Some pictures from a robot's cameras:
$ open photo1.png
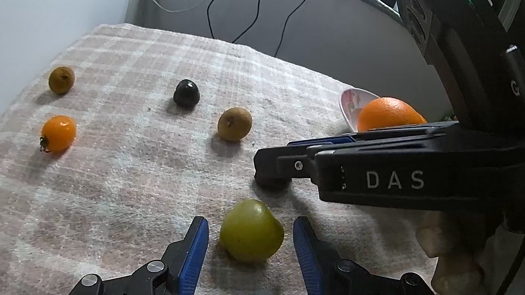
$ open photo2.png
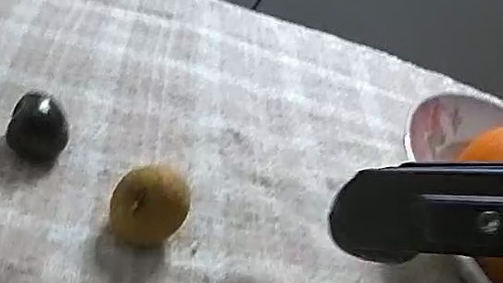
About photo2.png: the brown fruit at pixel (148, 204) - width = 27 mm
